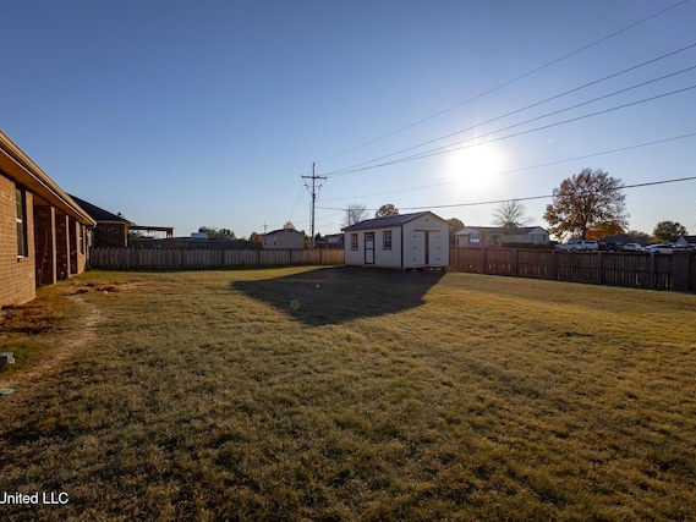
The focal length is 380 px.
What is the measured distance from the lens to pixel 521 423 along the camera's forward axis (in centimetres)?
337

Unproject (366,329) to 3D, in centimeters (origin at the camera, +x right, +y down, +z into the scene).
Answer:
(35, 127, 698)

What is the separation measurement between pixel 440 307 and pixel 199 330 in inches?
232

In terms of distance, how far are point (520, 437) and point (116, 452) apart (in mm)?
3117

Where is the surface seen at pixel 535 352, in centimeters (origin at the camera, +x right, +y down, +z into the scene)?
(282, 138, 563)

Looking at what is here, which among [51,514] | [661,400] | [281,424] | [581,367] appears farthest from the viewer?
[581,367]

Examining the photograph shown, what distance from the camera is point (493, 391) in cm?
409

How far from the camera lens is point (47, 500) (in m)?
2.23

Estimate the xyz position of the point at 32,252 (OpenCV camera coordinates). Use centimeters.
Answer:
(-829, -22, 1002)

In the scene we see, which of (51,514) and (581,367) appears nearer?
(51,514)

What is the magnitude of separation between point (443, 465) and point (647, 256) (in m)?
17.8

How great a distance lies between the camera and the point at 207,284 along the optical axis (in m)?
13.9

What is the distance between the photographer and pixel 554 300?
1160 centimetres

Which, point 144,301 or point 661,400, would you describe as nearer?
point 661,400

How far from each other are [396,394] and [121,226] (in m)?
26.2

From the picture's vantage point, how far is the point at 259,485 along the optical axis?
2.39 m

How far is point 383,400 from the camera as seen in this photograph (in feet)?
12.4

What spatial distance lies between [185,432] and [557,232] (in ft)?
186

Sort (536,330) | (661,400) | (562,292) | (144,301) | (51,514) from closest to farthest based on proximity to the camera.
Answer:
(51,514)
(661,400)
(536,330)
(144,301)
(562,292)

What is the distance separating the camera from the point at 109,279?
14.9 m

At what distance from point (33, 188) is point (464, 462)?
11.8 meters

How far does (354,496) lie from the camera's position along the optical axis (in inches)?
91.7

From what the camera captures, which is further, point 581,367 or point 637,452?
point 581,367
